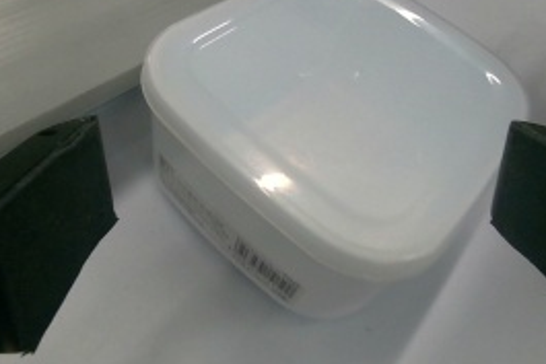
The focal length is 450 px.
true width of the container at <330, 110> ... 11.2 centimeters
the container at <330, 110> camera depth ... 14.4 centimeters
